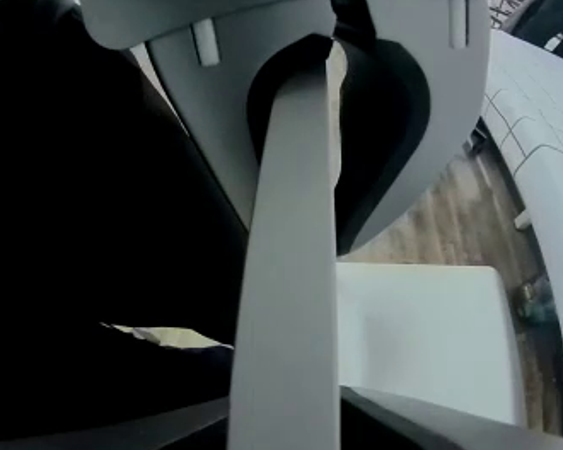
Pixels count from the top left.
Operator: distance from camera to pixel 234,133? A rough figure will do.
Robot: Estimated at 8 centimeters.
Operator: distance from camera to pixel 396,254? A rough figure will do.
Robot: Estimated at 92 centimeters.
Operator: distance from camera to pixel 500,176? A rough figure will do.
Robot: Estimated at 110 centimeters.
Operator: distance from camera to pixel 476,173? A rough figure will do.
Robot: Estimated at 113 centimeters.
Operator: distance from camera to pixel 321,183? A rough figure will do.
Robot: Estimated at 7 centimeters.
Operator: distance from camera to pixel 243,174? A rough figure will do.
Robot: Estimated at 9 centimeters.
